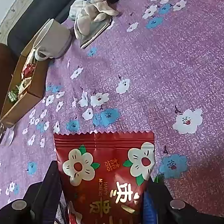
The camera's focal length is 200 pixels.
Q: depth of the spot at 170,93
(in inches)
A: roughly 7.3 inches
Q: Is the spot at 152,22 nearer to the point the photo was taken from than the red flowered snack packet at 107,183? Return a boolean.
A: false
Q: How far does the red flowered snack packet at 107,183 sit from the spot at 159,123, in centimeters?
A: roughly 10.0 centimeters
